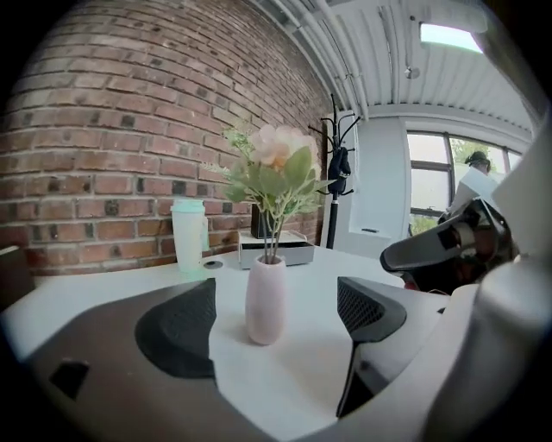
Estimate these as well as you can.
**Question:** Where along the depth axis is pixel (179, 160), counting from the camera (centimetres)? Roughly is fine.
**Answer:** 33 centimetres.

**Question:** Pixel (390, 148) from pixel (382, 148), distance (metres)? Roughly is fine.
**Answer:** Around 0.15 metres, point to point.

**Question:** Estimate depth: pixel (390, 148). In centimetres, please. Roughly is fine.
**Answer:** About 170 centimetres.

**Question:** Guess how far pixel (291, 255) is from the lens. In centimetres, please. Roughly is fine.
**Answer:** Approximately 40 centimetres.

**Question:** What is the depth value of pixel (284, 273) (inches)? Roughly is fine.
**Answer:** I'd say 6 inches.

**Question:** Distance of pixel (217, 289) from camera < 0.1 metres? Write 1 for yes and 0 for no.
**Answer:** 0

